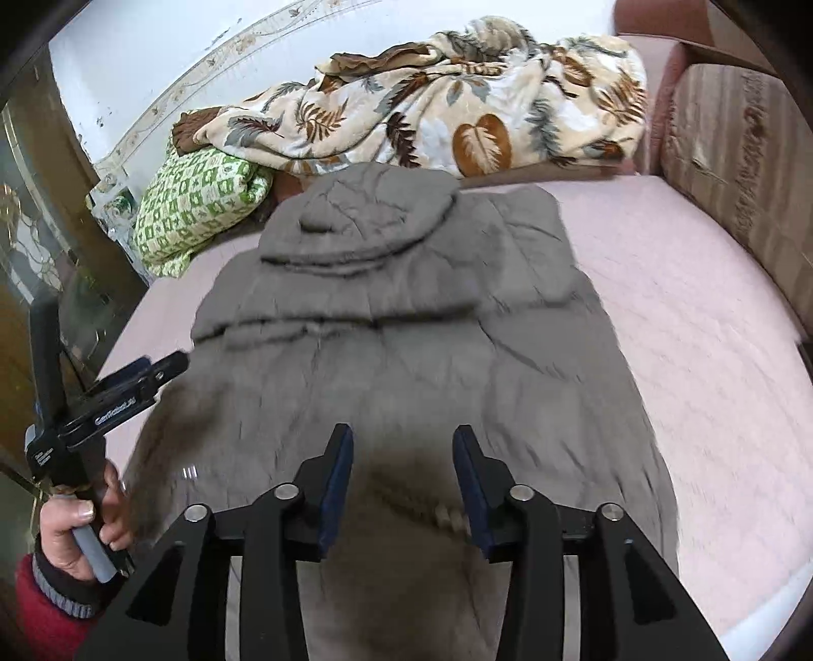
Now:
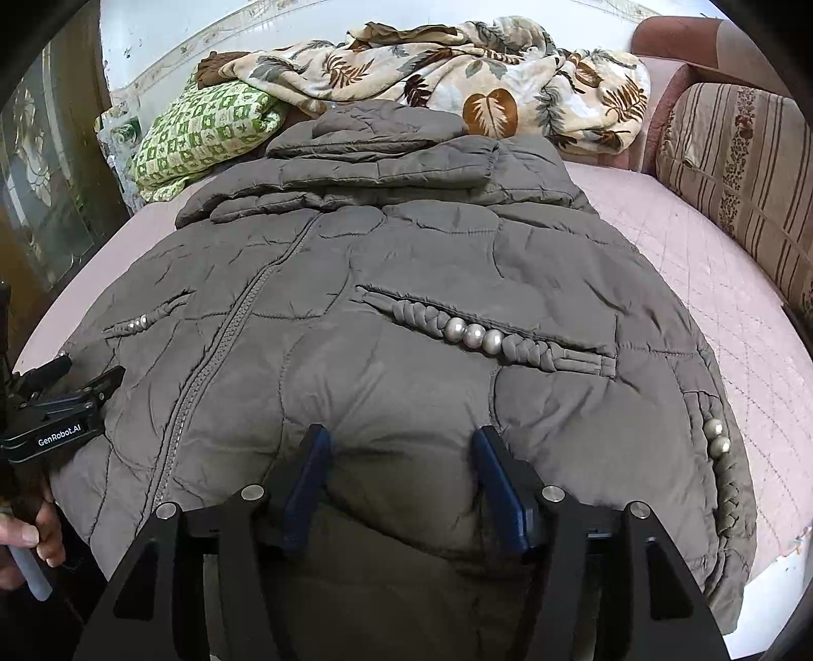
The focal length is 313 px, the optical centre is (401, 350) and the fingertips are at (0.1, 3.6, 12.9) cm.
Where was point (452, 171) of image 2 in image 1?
[443, 302]
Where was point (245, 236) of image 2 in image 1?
[259, 379]
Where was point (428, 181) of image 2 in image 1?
[419, 314]
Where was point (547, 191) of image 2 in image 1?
[544, 296]
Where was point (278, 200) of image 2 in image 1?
[281, 331]
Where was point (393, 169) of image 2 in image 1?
[383, 302]
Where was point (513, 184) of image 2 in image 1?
[508, 293]
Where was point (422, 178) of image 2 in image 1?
[413, 312]
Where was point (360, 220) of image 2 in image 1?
[361, 365]
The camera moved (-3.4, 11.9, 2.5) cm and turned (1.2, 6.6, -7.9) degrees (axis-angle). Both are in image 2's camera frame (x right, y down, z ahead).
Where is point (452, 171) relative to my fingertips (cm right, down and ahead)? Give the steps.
Match in image 1: (443, 302)
Lens distortion: too large to triangulate
Depth ≈ 23.2 cm
Right of the camera ≈ 4.4 cm
Down from the camera ≈ -15.2 cm
From the fingertips = (right, down, depth) - fingertips = (4.4, -15.2, 23.2) - (0.1, 3.6, 12.9) = (4.3, -18.8, 10.3) cm
Between the fingers? no
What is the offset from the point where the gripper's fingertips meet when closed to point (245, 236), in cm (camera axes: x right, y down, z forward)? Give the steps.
Match in image 1: (259, 379)
Lens distortion: too large to triangulate
Depth ≈ 25.4 cm
Right of the camera ≈ -14.7 cm
Down from the camera ≈ -10.7 cm
From the fingertips = (right, down, depth) - fingertips = (-14.7, -10.7, 25.4) - (0.1, 3.6, 12.9) = (-14.8, -14.3, 12.5) cm
Between the fingers? no
